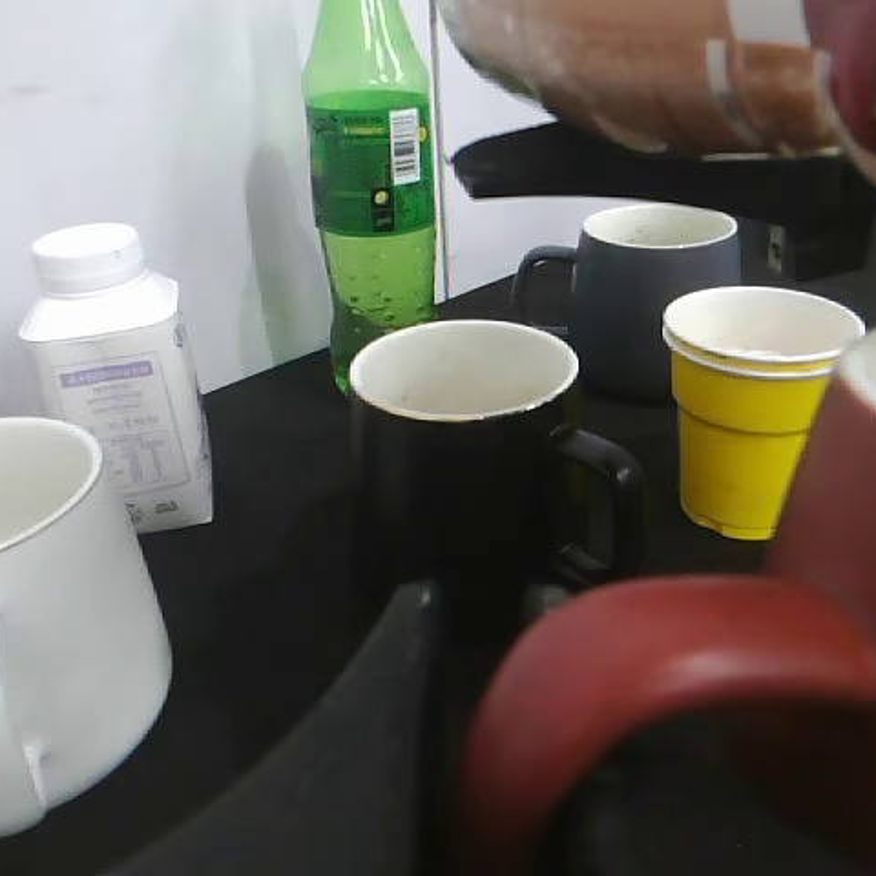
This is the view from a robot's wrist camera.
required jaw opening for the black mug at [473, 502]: 0.096 metres.
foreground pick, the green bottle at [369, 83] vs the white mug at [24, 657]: The white mug.
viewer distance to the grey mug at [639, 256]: 0.440 metres.
